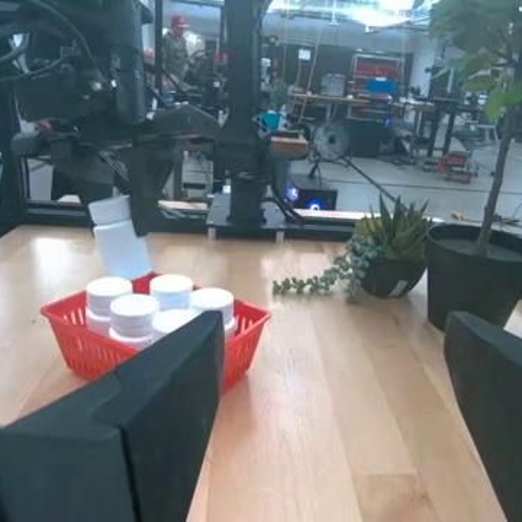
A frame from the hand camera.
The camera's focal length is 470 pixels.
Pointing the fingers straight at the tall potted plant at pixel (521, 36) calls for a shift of 180 millimetres to the right and 96 millimetres up.
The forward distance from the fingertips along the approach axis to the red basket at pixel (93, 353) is 209 millimetres.
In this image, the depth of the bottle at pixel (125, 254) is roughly 398 millimetres.
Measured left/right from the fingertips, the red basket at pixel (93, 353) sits 162 millimetres to the left.
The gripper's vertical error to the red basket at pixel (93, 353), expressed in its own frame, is 132 millimetres down.
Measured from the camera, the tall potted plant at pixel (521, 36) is 393 millimetres away.
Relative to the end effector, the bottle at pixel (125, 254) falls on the left.
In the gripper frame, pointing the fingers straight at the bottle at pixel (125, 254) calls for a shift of 155 millimetres to the left and 78 millimetres down.
